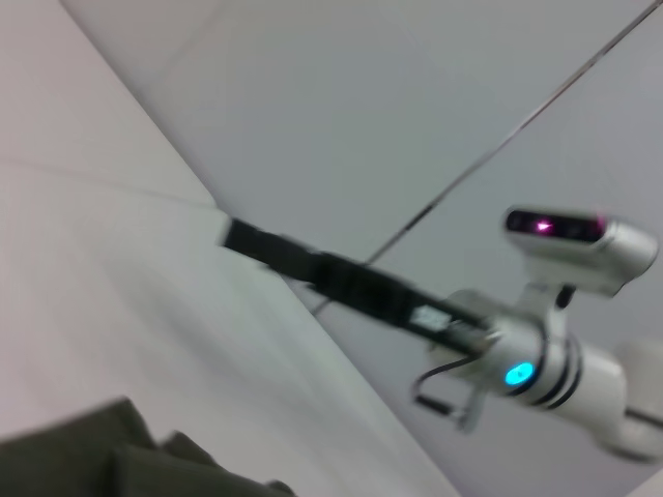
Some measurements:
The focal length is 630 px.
Query: Tell me which of point (480,145) and point (240,466) is more distant from the lens.
Result: point (480,145)
Query: Tell me which of point (61,468) and point (176,222) is more distant from the lens.
Result: point (176,222)
Query: Tell me which of point (195,286) and point (489,114) is more distant from the lens.
Result: point (489,114)
Query: How far is it from point (195,286) over to point (61,468)? Use millimeters. Leave out the unit.
Result: 279
Query: How far off is point (56,65) from whoever took this picture? Use millimeters. Leave out the unit.
Result: 701
Query: Estimate the real-world distance between point (176,222) and point (240,466). Use millimeters. Leave out the unit.
Result: 303
